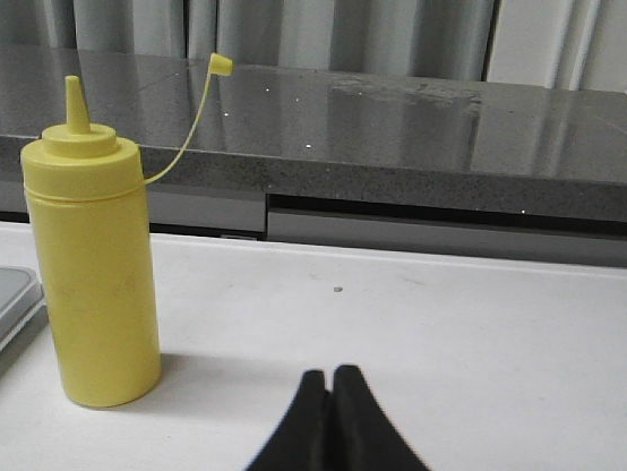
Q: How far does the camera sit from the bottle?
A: 295 mm
